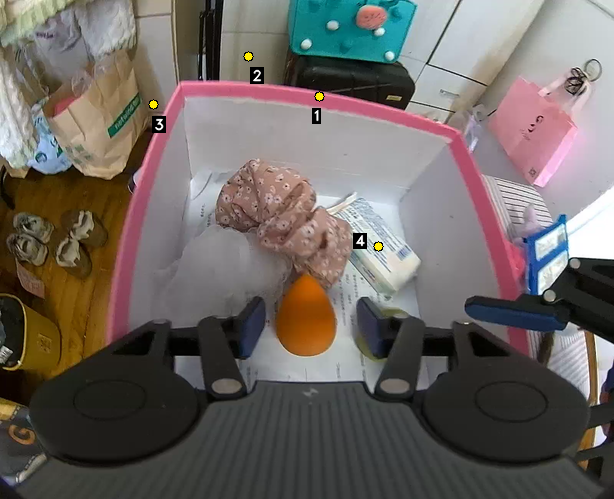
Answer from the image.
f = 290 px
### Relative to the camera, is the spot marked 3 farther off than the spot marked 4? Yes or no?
Yes

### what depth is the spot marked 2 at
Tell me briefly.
743 mm.

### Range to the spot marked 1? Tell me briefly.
Approximately 168 mm.

